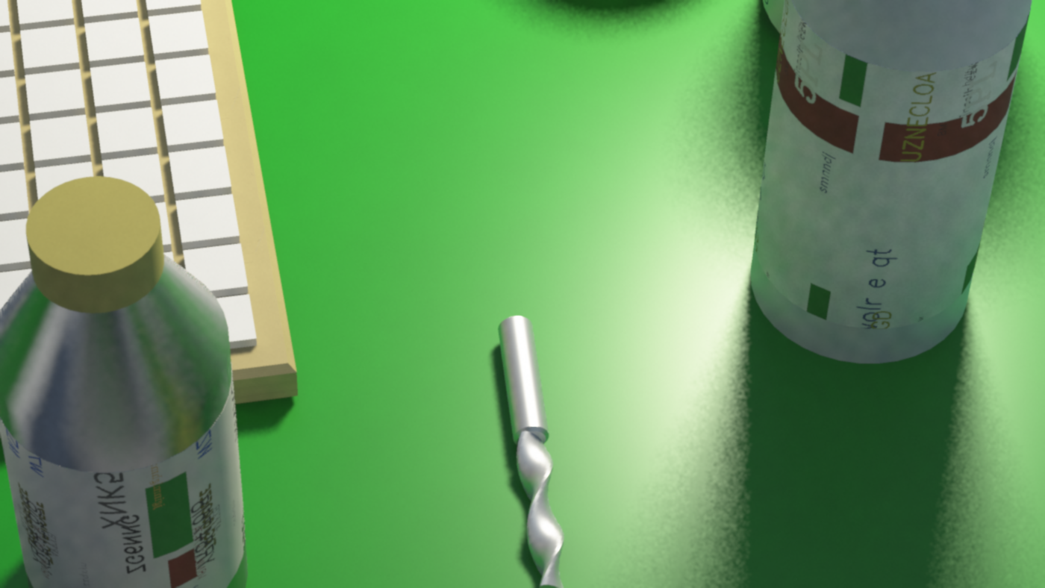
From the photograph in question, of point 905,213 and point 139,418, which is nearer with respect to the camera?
point 139,418

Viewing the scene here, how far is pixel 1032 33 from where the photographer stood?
88.7cm

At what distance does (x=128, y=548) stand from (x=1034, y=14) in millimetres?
357

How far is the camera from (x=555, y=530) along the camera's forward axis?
750mm

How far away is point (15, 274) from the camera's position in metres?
0.79

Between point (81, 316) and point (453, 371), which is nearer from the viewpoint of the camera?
point (81, 316)

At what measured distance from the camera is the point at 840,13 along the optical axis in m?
0.71

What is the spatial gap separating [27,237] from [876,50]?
0.21 metres

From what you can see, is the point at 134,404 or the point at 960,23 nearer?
the point at 134,404

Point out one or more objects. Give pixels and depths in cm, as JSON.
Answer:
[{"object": "bottle", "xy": [118, 403], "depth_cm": 65.4}]

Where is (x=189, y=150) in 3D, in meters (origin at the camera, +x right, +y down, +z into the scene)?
(-0.095, -0.041, 0.822)

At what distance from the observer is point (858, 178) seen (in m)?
0.74

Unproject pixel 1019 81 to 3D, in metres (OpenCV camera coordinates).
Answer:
(0.151, -0.064, 0.873)

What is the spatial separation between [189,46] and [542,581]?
21.2cm

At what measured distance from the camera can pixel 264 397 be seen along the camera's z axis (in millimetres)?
781

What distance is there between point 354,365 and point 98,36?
5.41 inches

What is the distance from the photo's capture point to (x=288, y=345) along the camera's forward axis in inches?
30.73

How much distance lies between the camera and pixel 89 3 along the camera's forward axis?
861 mm
